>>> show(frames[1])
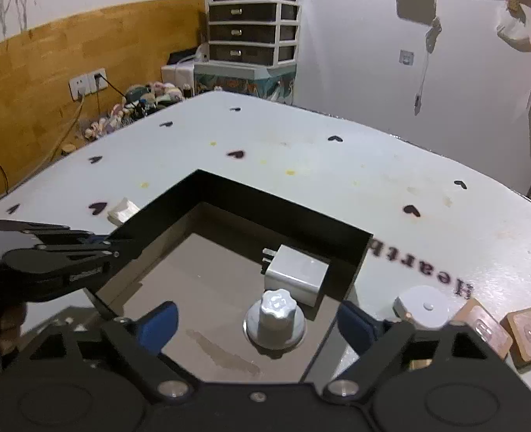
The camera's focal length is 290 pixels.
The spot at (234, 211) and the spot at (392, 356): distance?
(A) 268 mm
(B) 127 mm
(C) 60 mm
A

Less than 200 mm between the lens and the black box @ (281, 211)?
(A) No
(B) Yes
A

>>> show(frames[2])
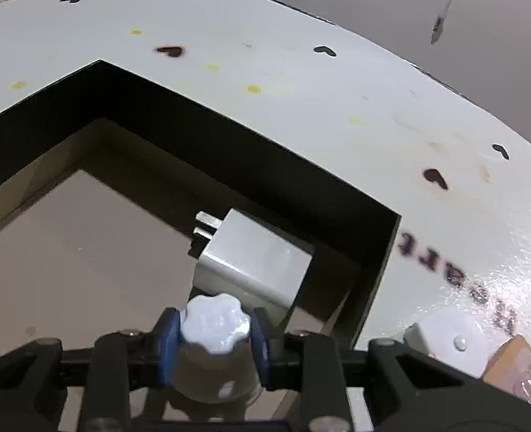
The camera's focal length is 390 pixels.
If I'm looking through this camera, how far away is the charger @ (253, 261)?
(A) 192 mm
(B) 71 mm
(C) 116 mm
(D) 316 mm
A

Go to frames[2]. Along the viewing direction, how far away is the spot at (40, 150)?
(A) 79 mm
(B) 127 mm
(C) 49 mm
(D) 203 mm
D

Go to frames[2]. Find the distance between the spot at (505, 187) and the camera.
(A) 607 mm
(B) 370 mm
B

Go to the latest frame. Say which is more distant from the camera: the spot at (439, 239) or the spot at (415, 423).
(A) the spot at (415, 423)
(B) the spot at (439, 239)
B

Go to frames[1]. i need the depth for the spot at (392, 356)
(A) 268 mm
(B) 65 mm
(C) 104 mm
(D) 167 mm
B

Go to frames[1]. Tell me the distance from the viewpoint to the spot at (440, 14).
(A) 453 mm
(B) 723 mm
B

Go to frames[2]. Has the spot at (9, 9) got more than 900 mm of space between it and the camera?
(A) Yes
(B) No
B

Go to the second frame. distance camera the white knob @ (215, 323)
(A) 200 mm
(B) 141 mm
B

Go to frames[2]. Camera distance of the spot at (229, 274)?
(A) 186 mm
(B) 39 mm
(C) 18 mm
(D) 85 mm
A

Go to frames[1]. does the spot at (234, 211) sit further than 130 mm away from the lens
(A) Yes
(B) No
A

